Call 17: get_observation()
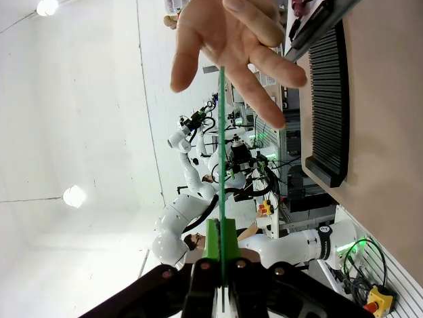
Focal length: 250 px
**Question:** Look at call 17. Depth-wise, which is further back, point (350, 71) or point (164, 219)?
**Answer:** Point (164, 219).

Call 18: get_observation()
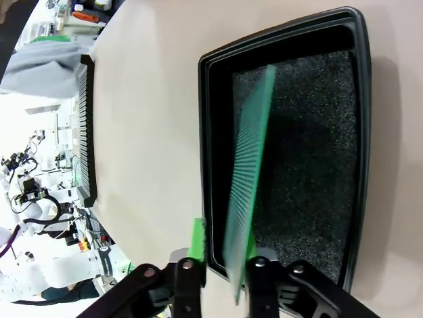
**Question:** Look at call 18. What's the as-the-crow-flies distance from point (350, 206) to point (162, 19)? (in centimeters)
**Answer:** 32.4 centimetres.

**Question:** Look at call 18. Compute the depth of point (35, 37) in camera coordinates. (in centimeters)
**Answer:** 355.2 centimetres.

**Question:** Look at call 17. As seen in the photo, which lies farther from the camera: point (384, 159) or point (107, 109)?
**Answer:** Point (107, 109).

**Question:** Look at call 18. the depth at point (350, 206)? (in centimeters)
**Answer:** 12.6 centimetres.

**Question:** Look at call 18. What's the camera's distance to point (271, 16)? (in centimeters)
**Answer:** 16.6 centimetres.

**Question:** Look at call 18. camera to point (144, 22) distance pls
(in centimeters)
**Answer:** 35.2 centimetres.

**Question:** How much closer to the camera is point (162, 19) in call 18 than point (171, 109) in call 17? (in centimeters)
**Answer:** 488.1 centimetres.

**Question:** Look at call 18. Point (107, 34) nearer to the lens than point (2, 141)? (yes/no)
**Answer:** Yes.

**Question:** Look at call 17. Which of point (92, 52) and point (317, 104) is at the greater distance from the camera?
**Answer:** Point (92, 52).

